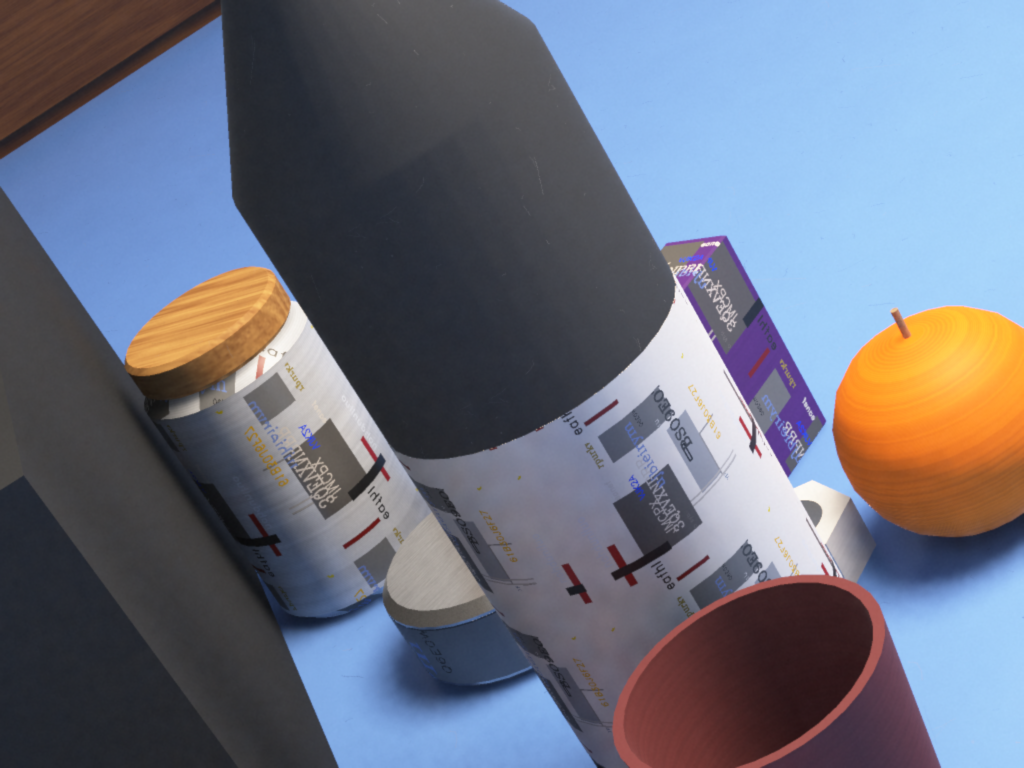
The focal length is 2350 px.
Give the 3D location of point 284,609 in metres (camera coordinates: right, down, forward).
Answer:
(-0.088, 0.087, 0.905)

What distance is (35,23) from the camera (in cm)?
167.7

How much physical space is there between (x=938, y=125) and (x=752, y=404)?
0.774 ft

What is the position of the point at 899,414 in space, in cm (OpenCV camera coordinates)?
(11.5, 0.9, 69.9)

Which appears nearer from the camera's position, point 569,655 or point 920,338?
point 569,655

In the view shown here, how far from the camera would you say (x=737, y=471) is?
0.615 metres

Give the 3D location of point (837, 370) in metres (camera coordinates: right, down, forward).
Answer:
(0.119, -0.005, 0.859)

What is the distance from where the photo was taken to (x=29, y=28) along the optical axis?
1677mm

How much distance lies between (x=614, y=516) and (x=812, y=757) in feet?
0.296

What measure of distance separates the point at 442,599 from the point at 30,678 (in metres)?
0.246

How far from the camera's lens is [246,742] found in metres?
0.627

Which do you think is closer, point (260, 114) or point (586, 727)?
point (260, 114)

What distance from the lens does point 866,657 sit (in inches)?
23.10

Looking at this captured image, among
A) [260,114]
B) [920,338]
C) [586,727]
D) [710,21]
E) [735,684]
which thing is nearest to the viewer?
[260,114]

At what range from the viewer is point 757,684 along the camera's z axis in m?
0.605

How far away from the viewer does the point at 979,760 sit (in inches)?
25.45

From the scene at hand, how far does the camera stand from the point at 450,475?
60.0 centimetres

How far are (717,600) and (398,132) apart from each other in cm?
14.7

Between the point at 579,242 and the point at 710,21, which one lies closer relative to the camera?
the point at 579,242

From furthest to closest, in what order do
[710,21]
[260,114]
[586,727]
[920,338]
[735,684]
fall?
[710,21]
[920,338]
[586,727]
[735,684]
[260,114]

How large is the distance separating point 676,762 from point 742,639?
36mm

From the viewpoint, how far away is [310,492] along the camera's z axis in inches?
33.96

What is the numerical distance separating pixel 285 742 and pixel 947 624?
0.202m
